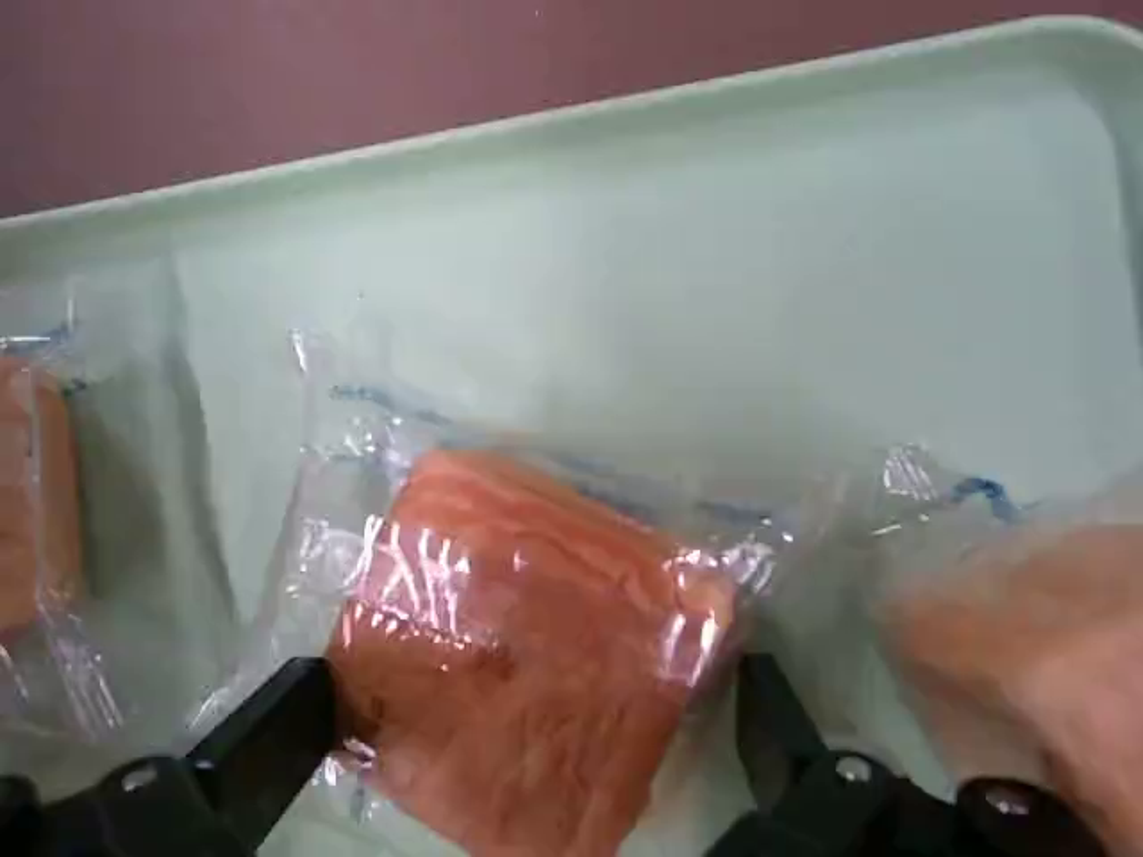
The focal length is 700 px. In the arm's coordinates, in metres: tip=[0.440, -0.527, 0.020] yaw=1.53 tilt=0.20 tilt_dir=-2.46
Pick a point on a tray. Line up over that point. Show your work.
Tray: at (733, 284)
Spot straight below the gripper: (537, 662)
Gap right in the picture ~ 0.045 m
Gap up in the picture ~ 0.088 m
Picture right, in the arm's axes = (cos(yaw), sin(yaw)) = (cos(1.53), sin(1.53)) = (0.041, 0.999)
Picture up, in the arm's axes = (-sin(yaw), cos(yaw)) = (-0.999, 0.041)
Move = gap right * picture right + gap up * picture up = 0.045 * (0.041, 0.999) + 0.088 * (-0.999, 0.041) = (-0.086, 0.049) m
Target = tip + move = (0.440, -0.527) + (-0.086, 0.049) = (0.354, -0.478) m
Length of the move = sqrt((-0.086)**2 + 0.049**2) = 0.099 m
Lined up before the move (within 0.02 m)? 0.099 >= 0.02, so no
